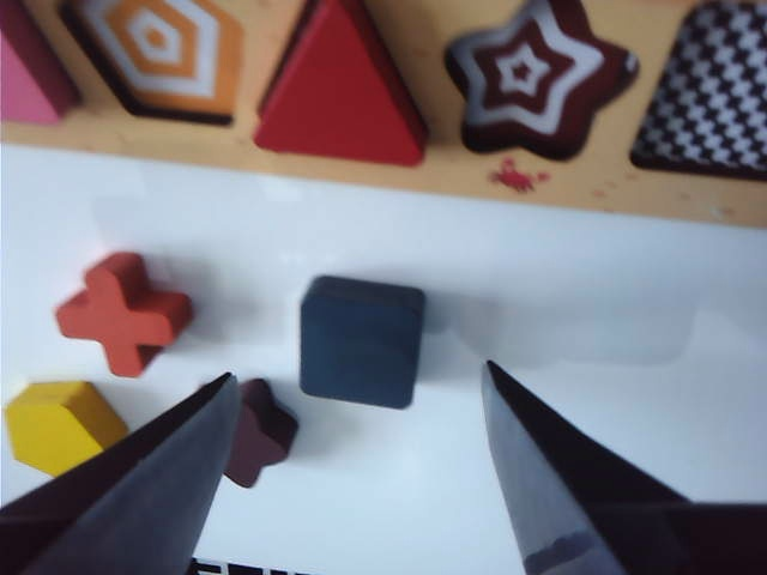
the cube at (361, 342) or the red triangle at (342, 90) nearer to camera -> The red triangle
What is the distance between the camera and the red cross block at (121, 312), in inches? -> 5.9 inches
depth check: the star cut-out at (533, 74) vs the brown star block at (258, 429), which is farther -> The brown star block
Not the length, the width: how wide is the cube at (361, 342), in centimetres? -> 3.2 centimetres
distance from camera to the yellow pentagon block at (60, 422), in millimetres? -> 174 millimetres
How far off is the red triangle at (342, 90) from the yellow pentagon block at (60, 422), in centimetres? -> 14.3 centimetres
